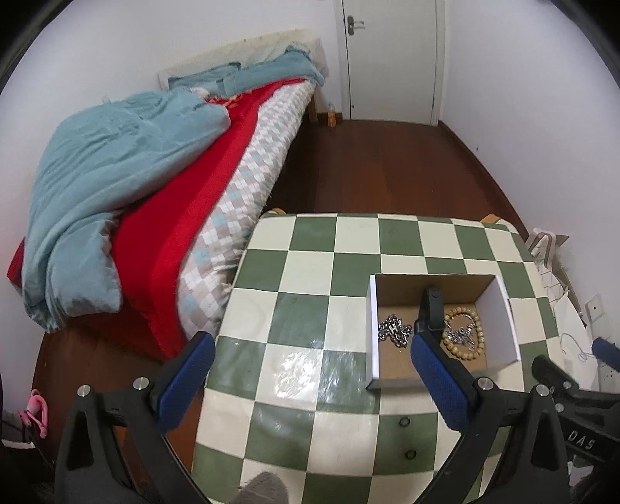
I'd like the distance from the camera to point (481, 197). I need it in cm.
112.1
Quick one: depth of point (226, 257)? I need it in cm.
41.5
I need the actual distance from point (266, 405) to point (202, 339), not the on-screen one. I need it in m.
0.204
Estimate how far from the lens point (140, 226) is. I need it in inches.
15.5
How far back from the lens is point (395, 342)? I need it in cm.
27.8
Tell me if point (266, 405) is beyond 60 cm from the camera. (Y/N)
N
